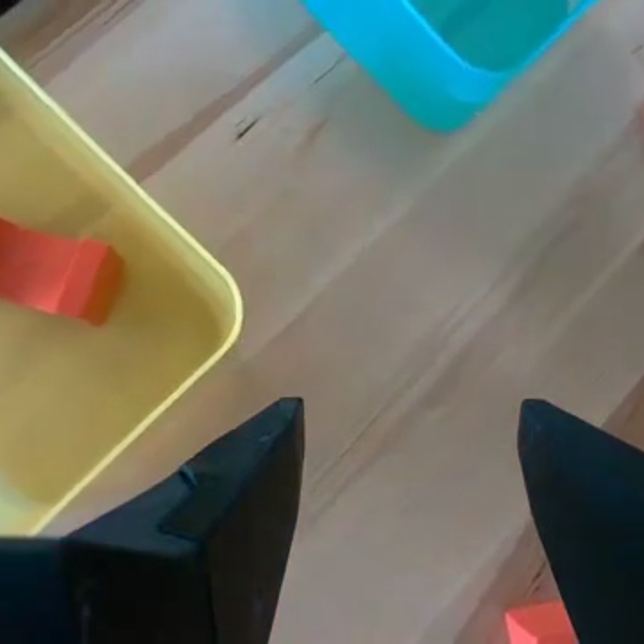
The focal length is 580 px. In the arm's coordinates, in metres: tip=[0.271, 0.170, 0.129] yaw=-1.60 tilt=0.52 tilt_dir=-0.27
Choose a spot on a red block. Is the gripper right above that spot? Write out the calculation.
Red block: at (52, 274)
Going straight down, the gripper lands at: (347, 423)
Error right in the image ≈ -0.115 m
Error up in the image ≈ 0.056 m
Image right, in the arm's axes = (cos(yaw), sin(yaw)) = (cos(-1.60), sin(-1.60)) = (-0.029, -1.000)
Image up, in the arm's axes = (-sin(yaw), cos(yaw)) = (1.000, -0.029)
Move = error right × image right + error up × image up = -0.115 × (-0.029, -1.000) + 0.056 × (1.000, -0.029) = (0.059, 0.113) m
Target = tip + move = (0.271, 0.170) + (0.059, 0.113) = (0.330, 0.283) m
Length of the move = √(0.059² + 0.113²) = 0.127 m
Lined up (within 0.02 m)? 0.127 ≥ 0.02, so no
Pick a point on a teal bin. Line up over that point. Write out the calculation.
Teal bin: at (442, 50)
Going straight down, the gripper lands at: (347, 423)
Error right in the image ≈ 0.027 m
Error up in the image ≈ 0.133 m
Image right, in the arm's axes = (cos(yaw), sin(yaw)) = (cos(-1.60), sin(-1.60)) = (-0.029, -1.000)
Image up, in the arm's axes = (-sin(yaw), cos(yaw)) = (1.000, -0.029)
Move = error right × image right + error up × image up = 0.027 × (-0.029, -1.000) + 0.133 × (1.000, -0.029) = (0.132, -0.031) m
Target = tip + move = (0.271, 0.170) + (0.132, -0.031) = (0.403, 0.139) m
Length of the move = √(0.132² + (-0.031)²) = 0.136 m
Lined up already (within 0.02 m)? 0.136 ≥ 0.02, so no
